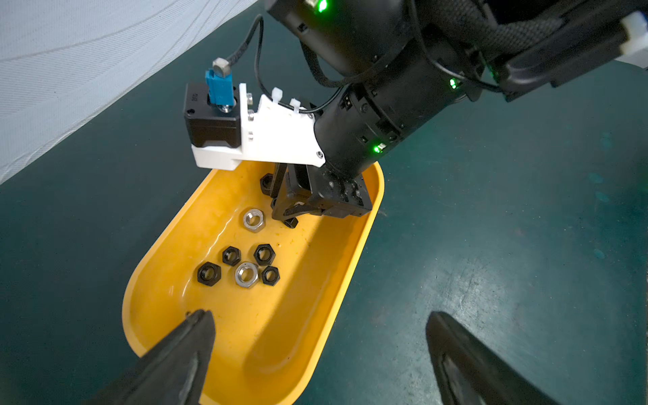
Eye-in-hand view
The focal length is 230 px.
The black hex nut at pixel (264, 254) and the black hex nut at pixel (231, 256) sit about 3.6 cm from each other.
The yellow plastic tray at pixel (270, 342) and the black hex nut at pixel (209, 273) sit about 9.3 cm from each other.
